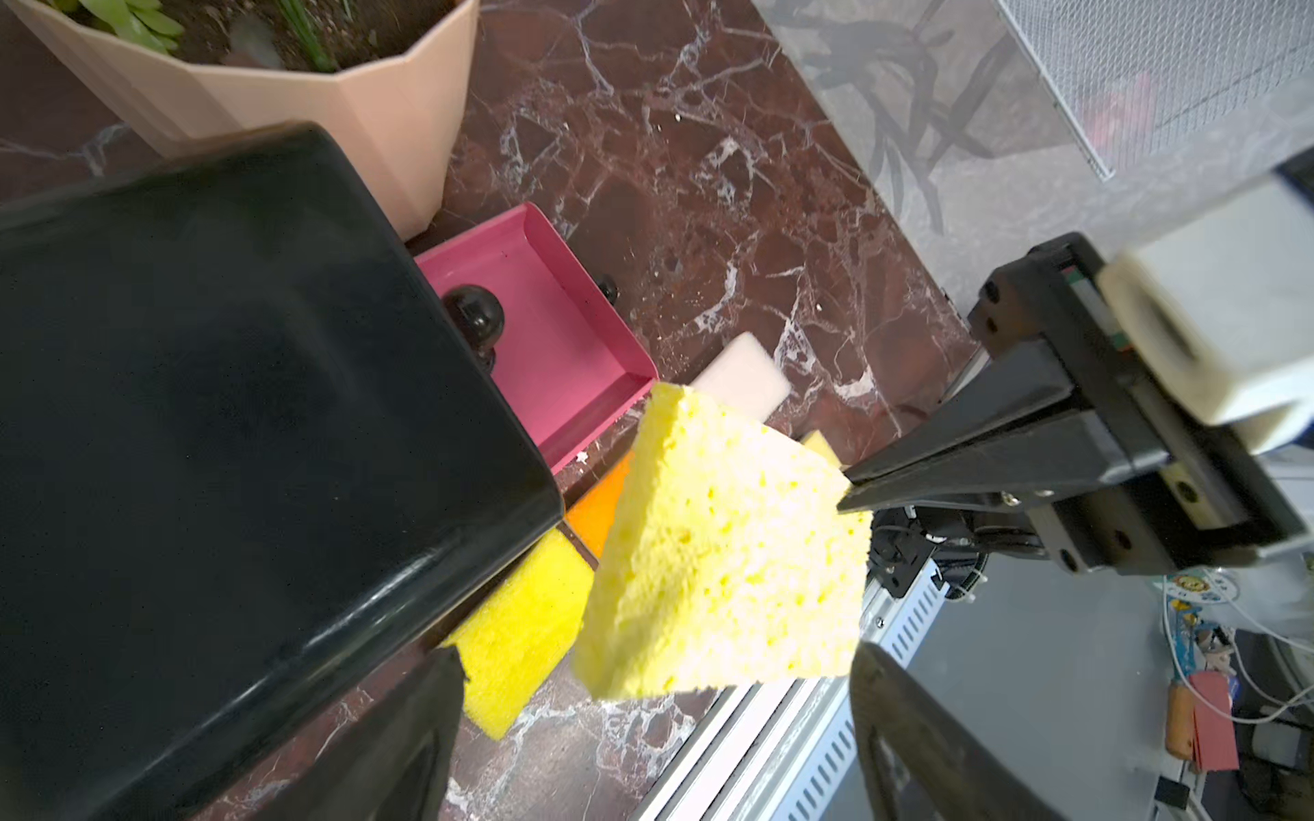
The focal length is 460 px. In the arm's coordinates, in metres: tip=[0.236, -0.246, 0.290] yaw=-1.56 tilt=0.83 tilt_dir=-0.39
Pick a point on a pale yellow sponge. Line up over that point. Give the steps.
Pale yellow sponge: at (732, 568)
Spot straight below the gripper: (618, 648)
Error right in the image: about 0.036 m
Error up in the image: about 0.017 m
Image right, in the arm's axes = (cos(yaw), sin(yaw)) = (cos(-1.56), sin(-1.56)) = (0.011, -1.000)
Image up, in the arm's axes = (-sin(yaw), cos(yaw)) = (1.000, 0.011)
Move = error right * image right + error up * image up = 0.036 * (0.011, -1.000) + 0.017 * (1.000, 0.011) = (0.017, -0.036) m
Goal = tip + move = (0.236, -0.246) + (0.017, -0.036) = (0.253, -0.282) m
Length of the move = sqrt(0.017^2 + (-0.036)^2) = 0.040 m
Lined up before the move (within 0.02 m)? 0.040 >= 0.02, so no
